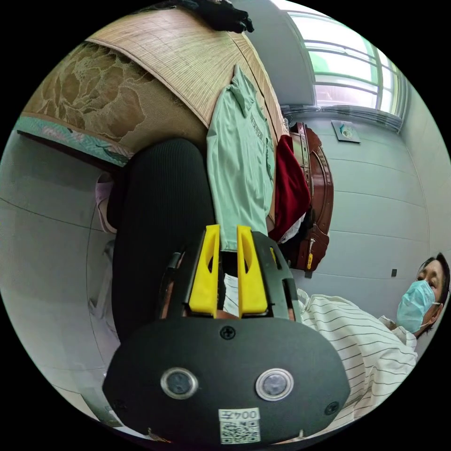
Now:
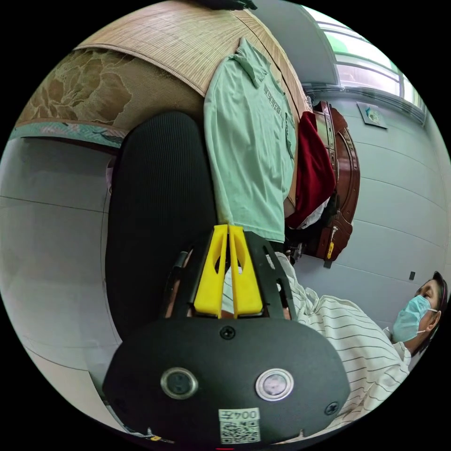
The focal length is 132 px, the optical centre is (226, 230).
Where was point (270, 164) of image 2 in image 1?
[255, 187]
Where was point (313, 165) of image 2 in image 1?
[290, 184]
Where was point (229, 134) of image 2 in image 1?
[225, 162]
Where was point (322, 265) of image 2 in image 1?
[304, 276]
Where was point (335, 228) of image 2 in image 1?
[312, 240]
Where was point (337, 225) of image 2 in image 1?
[314, 237]
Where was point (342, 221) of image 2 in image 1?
[319, 233]
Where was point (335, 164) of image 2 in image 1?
[309, 181]
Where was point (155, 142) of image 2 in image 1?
[170, 167]
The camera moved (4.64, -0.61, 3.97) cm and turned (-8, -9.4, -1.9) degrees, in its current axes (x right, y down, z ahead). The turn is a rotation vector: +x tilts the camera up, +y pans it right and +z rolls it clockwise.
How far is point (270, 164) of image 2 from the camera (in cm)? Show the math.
In image 1: (255, 187)
Lens distortion: too large to triangulate
Estimated depth ≈ 42.7 cm
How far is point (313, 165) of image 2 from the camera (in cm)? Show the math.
In image 1: (290, 184)
Lens distortion: too large to triangulate
Estimated depth ≈ 77.5 cm
